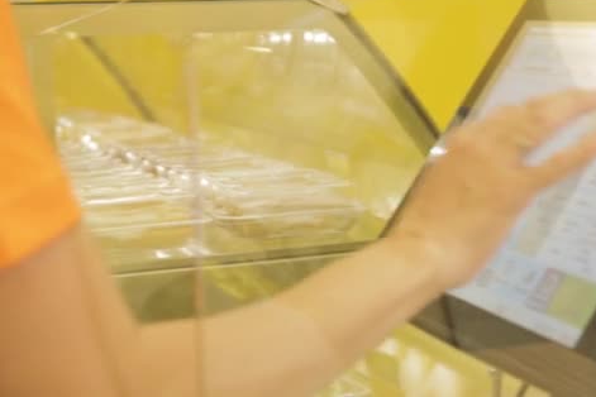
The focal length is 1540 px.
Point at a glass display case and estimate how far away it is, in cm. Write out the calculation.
Position in the image: (225, 125)
Opposite edges: (39, 95), (423, 156)
Size in the image = √((423 − 39)² + (156 − 95)²) = 389 px
Real size ≈ 53.0 cm
Depth = focal length × real size / size in the image = 1540 × 53.0 / 389 = 209.8 cm
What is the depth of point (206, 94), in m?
2.016
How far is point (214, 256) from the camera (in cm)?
180.2
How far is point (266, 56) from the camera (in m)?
2.157
